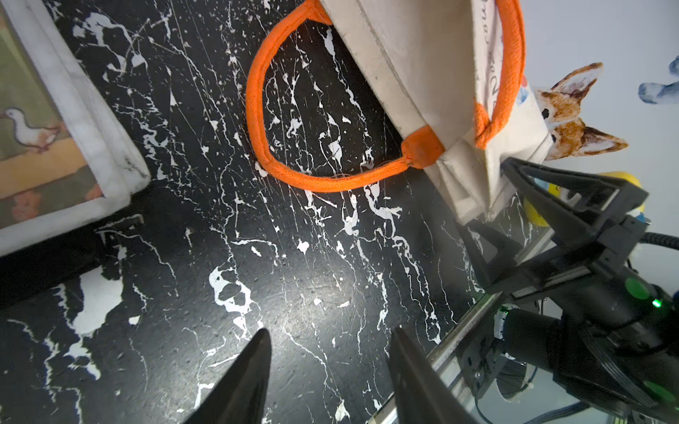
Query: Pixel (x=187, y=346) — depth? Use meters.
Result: 0.176 meters.
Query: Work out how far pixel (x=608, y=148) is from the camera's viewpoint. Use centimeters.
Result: 40.7 centimeters.
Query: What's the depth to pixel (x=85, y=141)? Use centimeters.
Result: 13.3 centimeters.
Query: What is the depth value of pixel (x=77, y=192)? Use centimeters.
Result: 13.0 centimeters.
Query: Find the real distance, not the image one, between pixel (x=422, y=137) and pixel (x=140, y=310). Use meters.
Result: 0.271 meters.
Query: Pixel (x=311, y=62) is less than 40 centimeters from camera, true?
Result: Yes.
